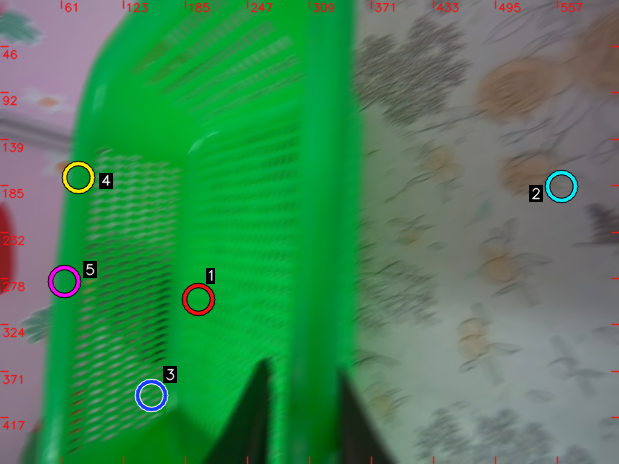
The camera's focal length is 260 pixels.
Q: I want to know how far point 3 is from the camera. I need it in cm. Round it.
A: Maybe 23 cm.
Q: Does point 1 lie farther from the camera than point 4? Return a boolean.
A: true
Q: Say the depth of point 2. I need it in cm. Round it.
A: Close to 12 cm.
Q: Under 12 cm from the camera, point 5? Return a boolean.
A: false
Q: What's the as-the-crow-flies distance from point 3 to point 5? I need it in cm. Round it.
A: approx 12 cm
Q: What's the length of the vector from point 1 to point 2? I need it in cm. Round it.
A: Around 26 cm, point to point.
